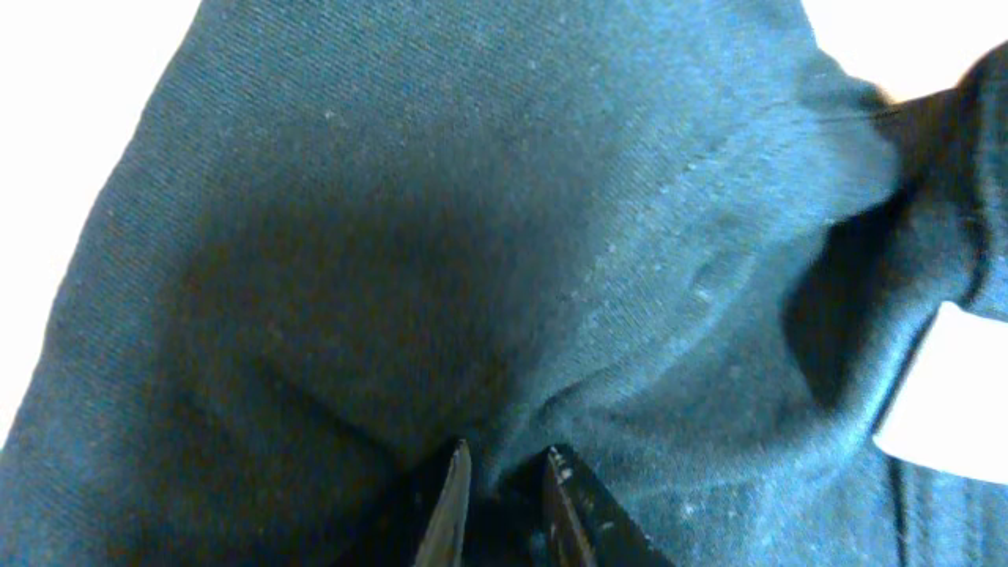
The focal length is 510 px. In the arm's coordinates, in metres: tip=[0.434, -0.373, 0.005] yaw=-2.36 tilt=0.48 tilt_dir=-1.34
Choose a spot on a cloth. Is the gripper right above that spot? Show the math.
Cloth: at (523, 226)
Where the gripper would land: (497, 460)
Gap right in the image ≈ 0.005 m
Gap up in the image ≈ 0.045 m
Image right, in the arm's axes = (cos(yaw), sin(yaw)) = (cos(-2.36), sin(-2.36)) = (-0.710, -0.704)
Image up, in the arm's axes = (-sin(yaw), cos(yaw)) = (0.704, -0.710)
Move = gap right · image right + gap up · image up = 0.005 · (-0.710, -0.704) + 0.045 · (0.704, -0.710) = (0.028, -0.035) m
Target = tip + move = (0.434, -0.373) + (0.028, -0.035) = (0.462, -0.408) m
Length of the move = √(0.028² + (-0.035)²) = 0.045 m
Lined up (within 0.02 m)? 0.045 ≥ 0.02, so no
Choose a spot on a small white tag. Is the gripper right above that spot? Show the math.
Small white tag: at (942, 430)
Where the gripper would land: (497, 460)
Gap right in the image ≈ 0.106 m
Gap up in the image ≈ -0.001 m
Image right, in the arm's axes = (cos(yaw), sin(yaw)) = (cos(-2.36), sin(-2.36)) = (-0.710, -0.704)
Image up, in the arm's axes = (-sin(yaw), cos(yaw)) = (0.704, -0.710)
Move = gap right · image right + gap up · image up = 0.106 · (-0.710, -0.704) + (-0.001) · (0.704, -0.710) = (-0.076, -0.074) m
Target = tip + move = (0.434, -0.373) + (-0.076, -0.074) = (0.358, -0.447) m
Length of the move = √((-0.076)² + (-0.074)²) = 0.106 m
Lined up (within 0.02 m)? 0.106 ≥ 0.02, so no
